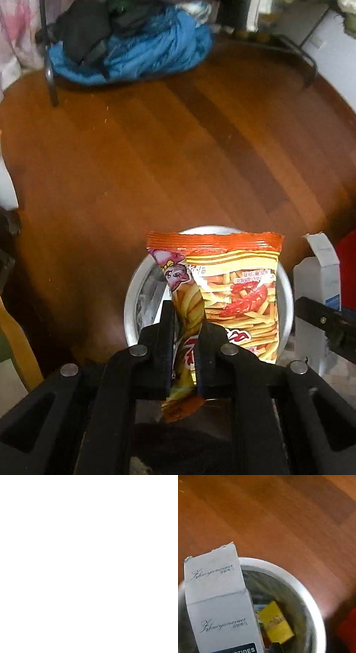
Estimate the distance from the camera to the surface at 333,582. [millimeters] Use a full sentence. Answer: The z-distance from the camera to the surface at 333,582 is 509 mm.
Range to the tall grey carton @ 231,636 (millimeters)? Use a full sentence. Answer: Relative to the camera, the tall grey carton @ 231,636 sits at a depth of 89 mm.
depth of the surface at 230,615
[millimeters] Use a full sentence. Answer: From the viewpoint of this photo, the surface at 230,615 is 91 mm away.
